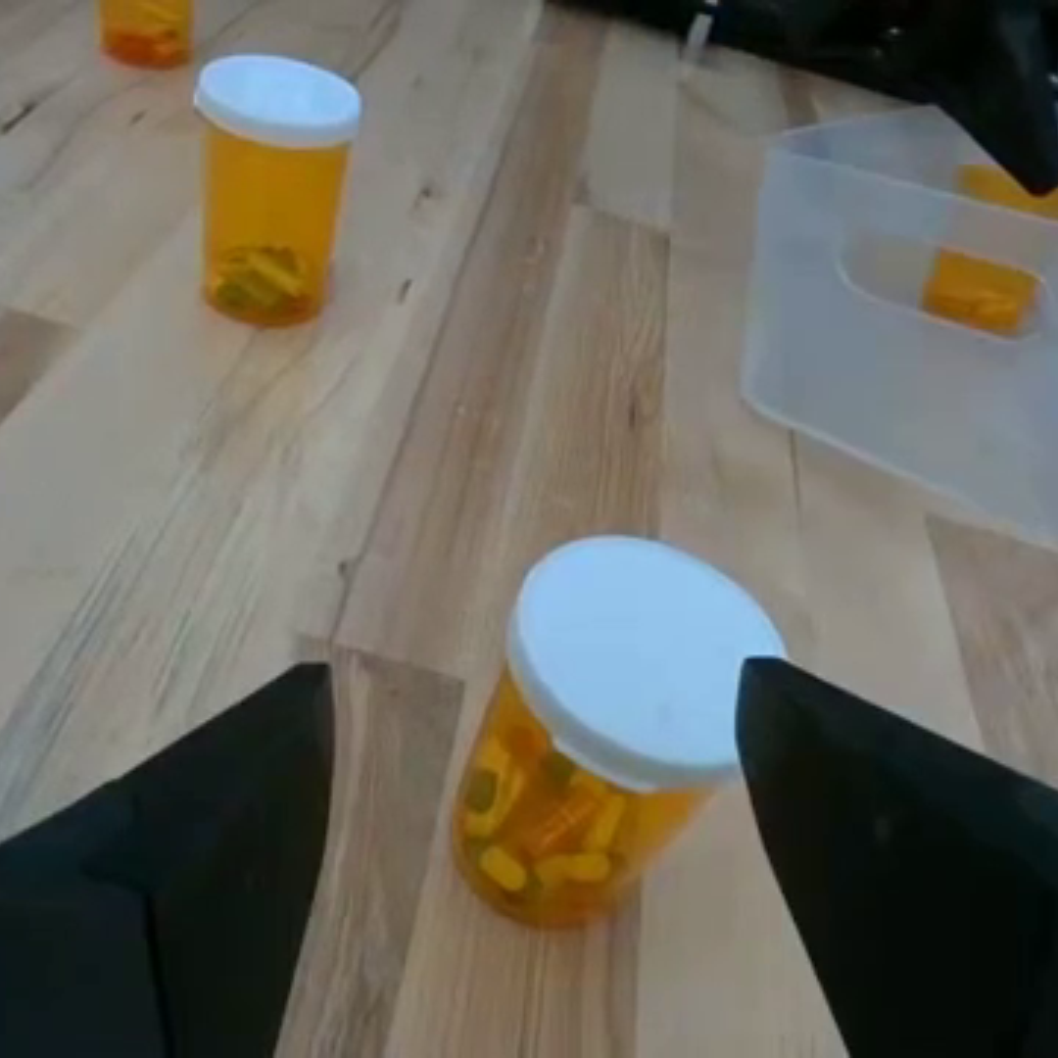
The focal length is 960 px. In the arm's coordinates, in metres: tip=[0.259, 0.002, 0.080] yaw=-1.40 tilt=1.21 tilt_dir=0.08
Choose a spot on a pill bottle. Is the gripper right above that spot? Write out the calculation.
Pill bottle: at (606, 750)
Going straight down, the gripper lands at: (396, 1025)
Offset right in the picture ≈ 0.019 m
Offset up in the picture ≈ 0.015 m
Picture right, in the arm's axes = (cos(yaw), sin(yaw)) = (cos(-1.40), sin(-1.40)) = (0.170, -0.985)
Picture up, in the arm's axes = (-sin(yaw), cos(yaw)) = (0.985, 0.170)
Move = offset right × picture right + offset up × picture up = 0.019 × (0.170, -0.985) + 0.015 × (0.985, 0.170) = (0.018, -0.016) m
New position = tip + move = (0.259, 0.002) + (0.018, -0.016) = (0.277, -0.014) m
Distance to move = √(0.018² + (-0.016)²) = 0.024 m
Lined up (within 0.02 m)? 0.024 ≥ 0.02, so no
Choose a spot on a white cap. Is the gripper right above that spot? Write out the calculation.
White cap: at (639, 630)
Going straight down, the gripper lands at: (396, 1025)
Offset right in the picture ≈ 0.025 m
Offset up in the picture ≈ 0.036 m
Picture right, in the arm's axes = (cos(yaw), sin(yaw)) = (cos(-1.40), sin(-1.40)) = (0.170, -0.985)
Picture up, in the arm's axes = (-sin(yaw), cos(yaw)) = (0.985, 0.170)
Move = offset right × picture right + offset up × picture up = 0.025 × (0.170, -0.985) + 0.036 × (0.985, 0.170) = (0.040, -0.019) m
New position = tip + move = (0.259, 0.002) + (0.040, -0.019) = (0.299, -0.017) m
Distance to move = √(0.040² + (-0.019)²) = 0.044 m
Lined up (within 0.02 m)? 0.044 ≥ 0.02, so no
